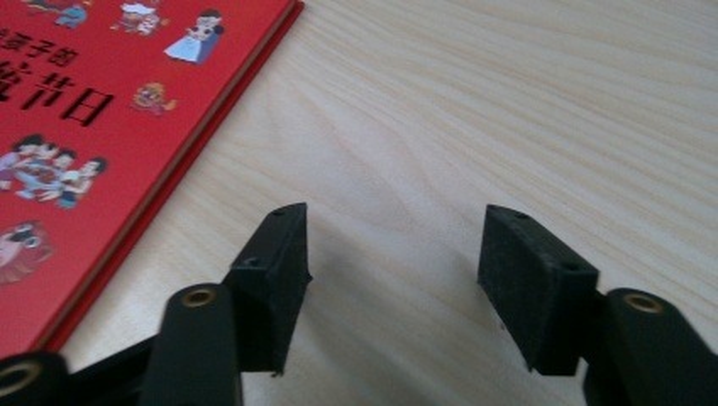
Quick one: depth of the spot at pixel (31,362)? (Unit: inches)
Roughly 2.1 inches.

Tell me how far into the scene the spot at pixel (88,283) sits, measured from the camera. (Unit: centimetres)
Roughly 10.5 centimetres from the viewpoint.

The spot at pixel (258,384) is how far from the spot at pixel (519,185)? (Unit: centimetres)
approx 10.2 centimetres

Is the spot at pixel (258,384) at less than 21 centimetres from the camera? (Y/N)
Y

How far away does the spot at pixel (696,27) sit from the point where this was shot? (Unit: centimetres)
Looks like 15.9 centimetres.

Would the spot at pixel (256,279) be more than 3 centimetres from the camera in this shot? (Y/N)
Y

